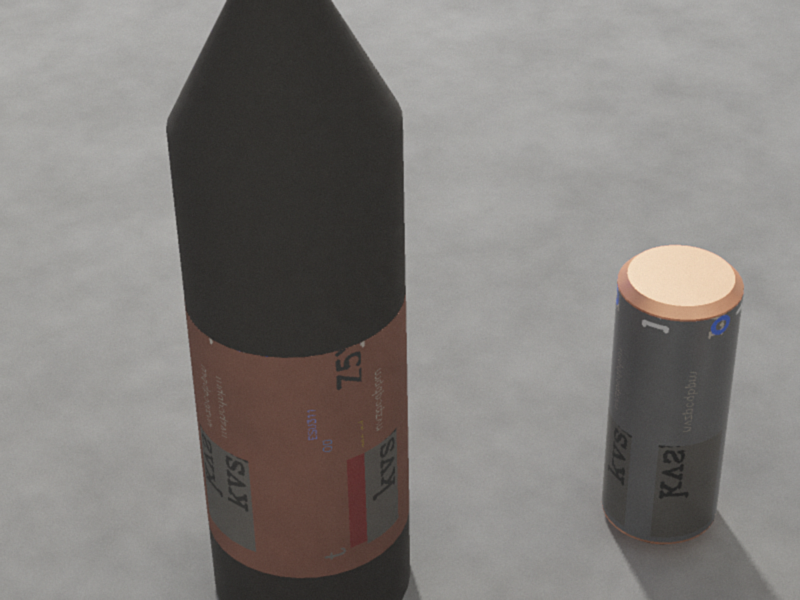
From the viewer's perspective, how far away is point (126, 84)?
1150 mm

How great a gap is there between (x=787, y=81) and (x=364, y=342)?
580mm

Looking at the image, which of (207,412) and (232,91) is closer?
(232,91)

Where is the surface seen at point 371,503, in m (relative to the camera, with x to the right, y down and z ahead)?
(-0.012, 0.083, 0.701)

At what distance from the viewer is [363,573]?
720mm

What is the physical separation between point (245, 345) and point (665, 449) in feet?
0.674

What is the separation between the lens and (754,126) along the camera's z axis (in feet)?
3.579

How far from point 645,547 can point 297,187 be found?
27.7cm

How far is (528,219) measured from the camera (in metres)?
1.006

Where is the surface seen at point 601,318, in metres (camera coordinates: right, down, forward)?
(0.109, 0.010, 0.924)

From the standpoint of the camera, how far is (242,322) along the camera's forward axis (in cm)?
63.9

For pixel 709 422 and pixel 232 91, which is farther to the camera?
pixel 709 422

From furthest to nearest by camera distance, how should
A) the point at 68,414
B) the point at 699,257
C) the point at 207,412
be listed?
the point at 68,414
the point at 699,257
the point at 207,412

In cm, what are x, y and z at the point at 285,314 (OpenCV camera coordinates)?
(-4.2, 0.5, 63.3)

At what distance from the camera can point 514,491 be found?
0.812m

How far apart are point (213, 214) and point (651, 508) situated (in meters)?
0.264

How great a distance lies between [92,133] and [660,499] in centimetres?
49.9

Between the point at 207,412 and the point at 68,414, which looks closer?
the point at 207,412

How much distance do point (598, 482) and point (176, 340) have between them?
0.802ft

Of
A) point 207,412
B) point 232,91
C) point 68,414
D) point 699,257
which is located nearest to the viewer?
point 232,91

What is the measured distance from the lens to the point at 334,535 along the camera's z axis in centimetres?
70.0

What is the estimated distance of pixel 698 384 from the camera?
72.3cm

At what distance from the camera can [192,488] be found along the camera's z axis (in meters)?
0.817
